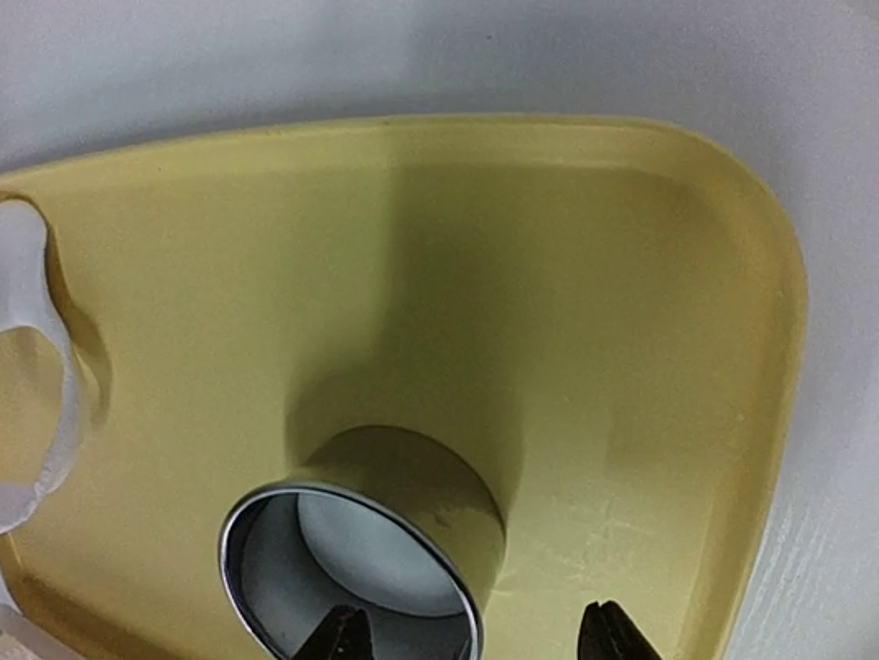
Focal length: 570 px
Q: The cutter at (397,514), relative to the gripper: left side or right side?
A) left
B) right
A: A
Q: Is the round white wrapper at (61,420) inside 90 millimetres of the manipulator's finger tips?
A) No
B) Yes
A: A
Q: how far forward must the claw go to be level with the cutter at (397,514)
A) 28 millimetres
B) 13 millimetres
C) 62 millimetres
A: B
